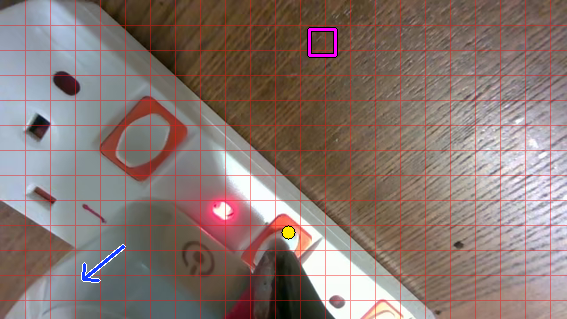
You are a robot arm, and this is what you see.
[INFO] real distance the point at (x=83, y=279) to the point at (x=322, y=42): 4 inches
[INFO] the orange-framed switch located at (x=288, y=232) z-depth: 4 inches
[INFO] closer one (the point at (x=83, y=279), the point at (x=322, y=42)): the point at (x=83, y=279)
